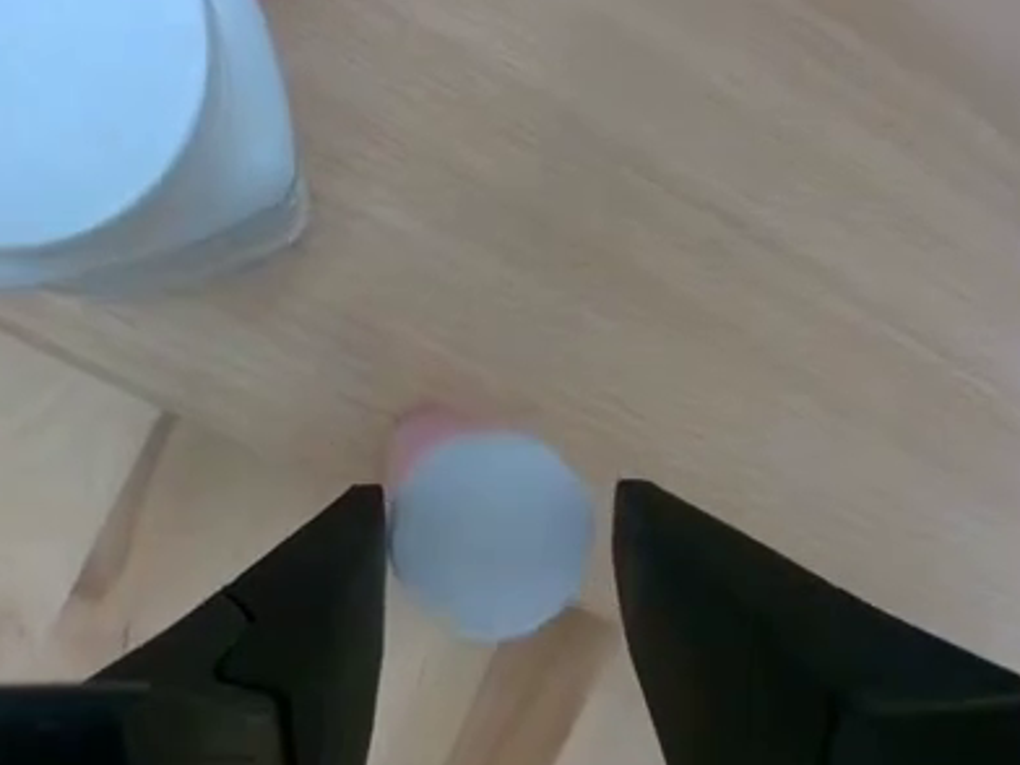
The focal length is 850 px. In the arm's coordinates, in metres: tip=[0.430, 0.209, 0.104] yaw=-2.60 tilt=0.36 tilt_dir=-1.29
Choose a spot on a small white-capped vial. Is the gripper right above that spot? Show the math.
Small white-capped vial: at (487, 537)
Where the gripper would land: (499, 521)
Gap right in the image ≈ -0.002 m
Gap up in the image ≈ -0.001 m
Image right, in the arm's axes = (cos(yaw), sin(yaw)) = (cos(-2.60), sin(-2.60)) = (-0.857, -0.516)
Image up, in the arm's axes = (-sin(yaw), cos(yaw)) = (0.516, -0.857)
Move = gap right × image right + gap up × image up = -0.002 × (-0.857, -0.516) + (-0.001) × (0.516, -0.857) = (0.001, 0.002) m
Goal = tip + move = (0.430, 0.209) + (0.001, 0.002) = (0.431, 0.211) m
Distance to move = √(0.001² + 0.002²) = 0.002 m
Lined up (within 0.02 m)? 0.002 < 0.02, so yes
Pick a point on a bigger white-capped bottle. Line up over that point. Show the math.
Bigger white-capped bottle: at (19, 89)
Where the gripper would land: (499, 521)
Gap right in the image ≈ -0.050 m
Gap up in the image ≈ 0.045 m
Image right, in the arm's axes = (cos(yaw), sin(yaw)) = (cos(-2.60), sin(-2.60)) = (-0.857, -0.516)
Image up, in the arm's axes = (-sin(yaw), cos(yaw)) = (0.516, -0.857)
Move = gap right × image right + gap up × image up = -0.050 × (-0.857, -0.516) + 0.045 × (0.516, -0.857) = (0.066, -0.013) m
Goal = tip + move = (0.430, 0.209) + (0.066, -0.013) = (0.496, 0.196) m
Distance to move = √(0.066² + (-0.013)²) = 0.067 m
Already lined up (within 0.02 m)? 0.067 ≥ 0.02, so no
